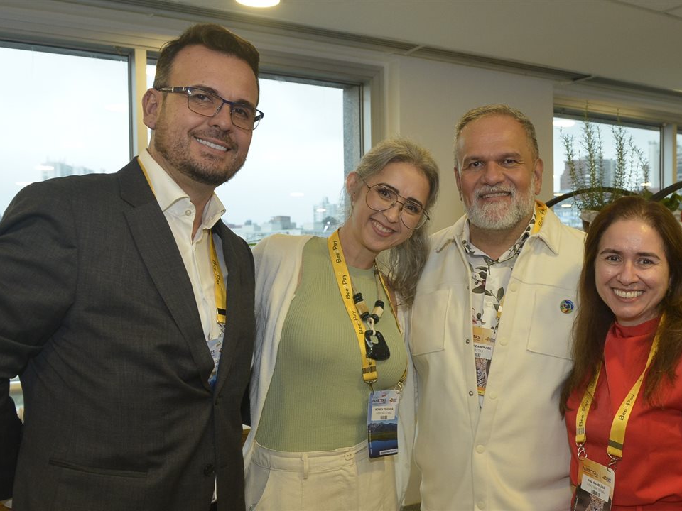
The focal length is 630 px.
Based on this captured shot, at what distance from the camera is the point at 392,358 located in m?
2.09

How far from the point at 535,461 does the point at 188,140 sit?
1427 millimetres

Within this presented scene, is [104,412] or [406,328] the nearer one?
[104,412]

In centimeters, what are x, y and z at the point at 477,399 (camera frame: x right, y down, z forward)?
(45, 47, 204)

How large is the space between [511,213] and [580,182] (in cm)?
225

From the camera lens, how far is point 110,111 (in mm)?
3796

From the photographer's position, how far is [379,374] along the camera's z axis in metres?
2.05

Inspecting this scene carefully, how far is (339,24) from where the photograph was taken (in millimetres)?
3560

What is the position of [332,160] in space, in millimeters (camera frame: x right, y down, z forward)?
(-62, -680, 4538)

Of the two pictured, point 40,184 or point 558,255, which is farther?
point 558,255

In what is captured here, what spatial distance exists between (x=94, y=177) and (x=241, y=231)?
8.85 feet

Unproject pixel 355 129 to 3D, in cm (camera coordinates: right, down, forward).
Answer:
(11, -90, 453)

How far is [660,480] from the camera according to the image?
1.67 metres

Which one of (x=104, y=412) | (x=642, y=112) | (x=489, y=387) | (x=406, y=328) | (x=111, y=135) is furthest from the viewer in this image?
(x=642, y=112)

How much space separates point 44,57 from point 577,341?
3.24 m

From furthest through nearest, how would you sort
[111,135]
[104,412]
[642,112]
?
[642,112]
[111,135]
[104,412]

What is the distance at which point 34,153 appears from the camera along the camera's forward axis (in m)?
3.67

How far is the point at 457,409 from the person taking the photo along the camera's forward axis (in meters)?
2.07

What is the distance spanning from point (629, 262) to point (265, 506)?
1.29m

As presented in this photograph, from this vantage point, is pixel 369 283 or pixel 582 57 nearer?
pixel 369 283

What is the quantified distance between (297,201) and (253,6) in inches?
59.3

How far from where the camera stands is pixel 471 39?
378 cm

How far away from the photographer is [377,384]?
2051 millimetres
